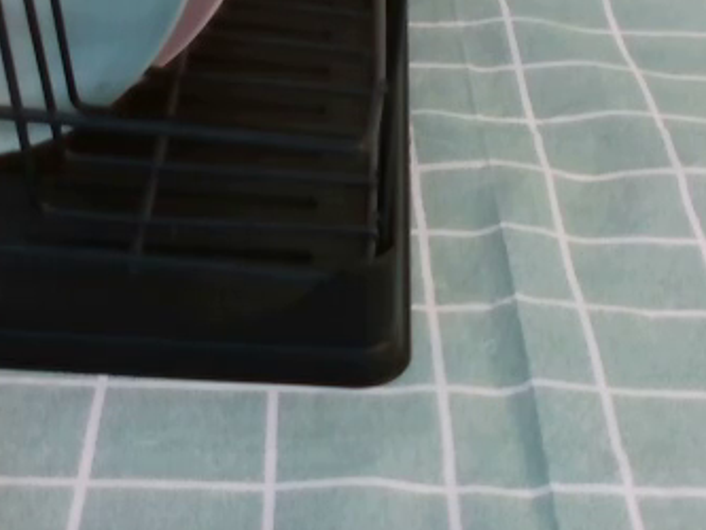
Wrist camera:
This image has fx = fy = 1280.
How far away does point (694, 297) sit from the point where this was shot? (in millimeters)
Approximately 424 mm.

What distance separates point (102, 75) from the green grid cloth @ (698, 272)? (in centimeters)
Looks like 20.9 cm.

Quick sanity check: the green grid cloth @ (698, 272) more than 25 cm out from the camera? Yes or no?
Yes

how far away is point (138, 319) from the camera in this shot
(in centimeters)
The depth is 36.5 cm.

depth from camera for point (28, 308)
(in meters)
Looks like 0.364 m.

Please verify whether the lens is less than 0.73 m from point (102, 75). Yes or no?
Yes

